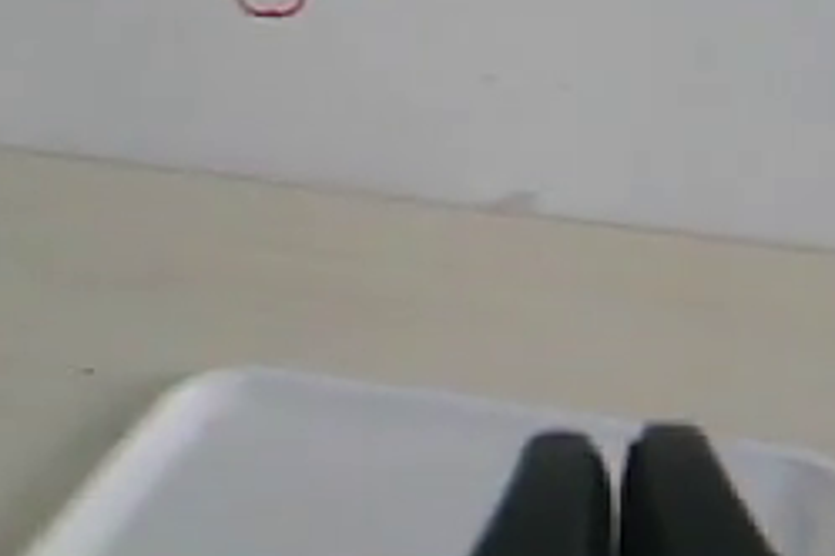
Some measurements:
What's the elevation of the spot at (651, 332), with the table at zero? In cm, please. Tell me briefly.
It's 0.0 cm up.
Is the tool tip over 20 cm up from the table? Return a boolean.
true
